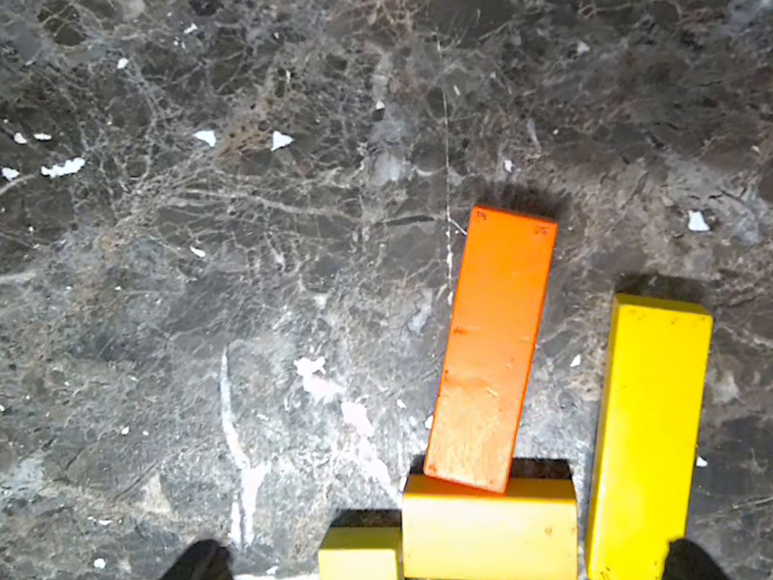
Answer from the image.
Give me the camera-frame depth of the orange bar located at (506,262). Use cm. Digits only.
21.1

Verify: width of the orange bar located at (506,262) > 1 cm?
yes

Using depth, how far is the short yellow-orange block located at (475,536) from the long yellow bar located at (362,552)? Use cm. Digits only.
4.1

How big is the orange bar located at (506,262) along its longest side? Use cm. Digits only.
8.8

